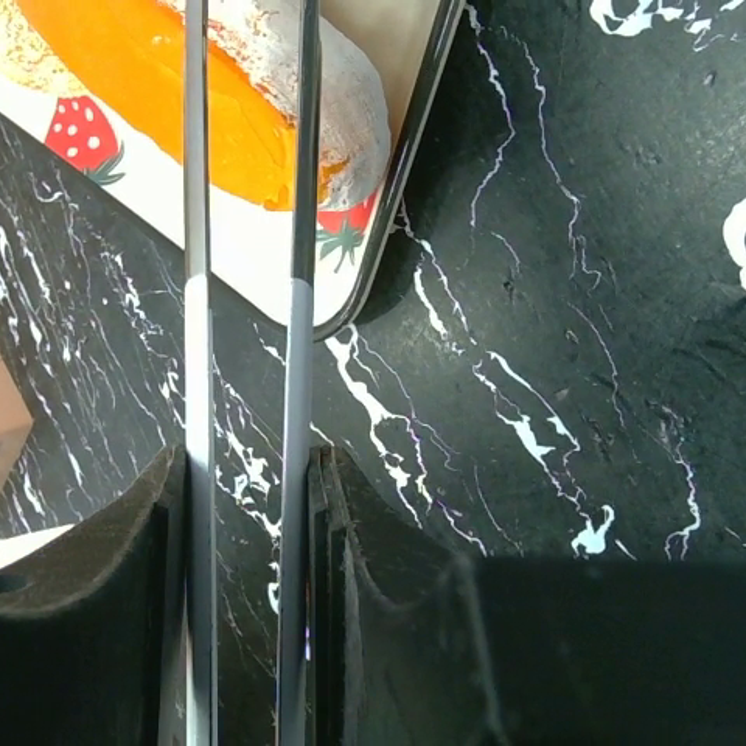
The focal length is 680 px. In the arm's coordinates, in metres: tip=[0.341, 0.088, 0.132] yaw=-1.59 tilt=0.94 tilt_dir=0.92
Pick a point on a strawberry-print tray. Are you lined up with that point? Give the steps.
Strawberry-print tray: at (80, 128)
Where the gripper would land if lowered vertically: (526, 342)
Offset right in the image ≈ -0.274 m
Offset up in the image ≈ 0.063 m
Image right, in the arm's axes = (cos(yaw), sin(yaw)) = (cos(-1.59), sin(-1.59)) = (-0.019, -1.000)
Image up, in the arm's axes = (-sin(yaw), cos(yaw)) = (1.000, -0.019)
Move = offset right · image right + offset up · image up = -0.274 · (-0.019, -1.000) + 0.063 · (1.000, -0.019) = (0.068, 0.273) m
Goal = tip + move = (0.341, 0.088) + (0.068, 0.273) = (0.409, 0.361) m
Length of the move = √(0.068² + 0.273²) = 0.281 m
Lined up (within 0.02 m)? 0.281 ≥ 0.02, so no
